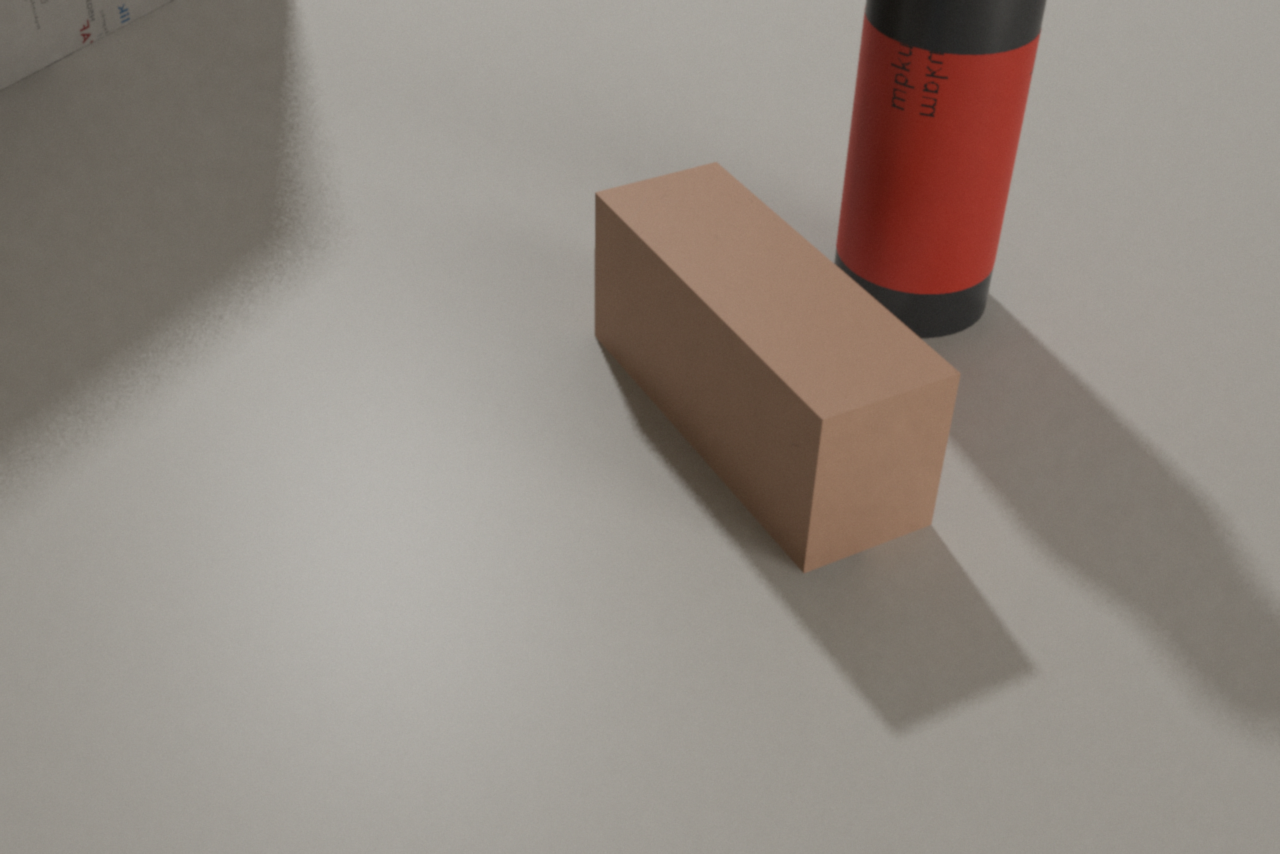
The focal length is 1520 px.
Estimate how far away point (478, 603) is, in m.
0.344
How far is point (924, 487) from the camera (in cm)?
35.8
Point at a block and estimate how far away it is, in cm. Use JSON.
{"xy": [772, 363], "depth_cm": 34.1}
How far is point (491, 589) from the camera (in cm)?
34.8
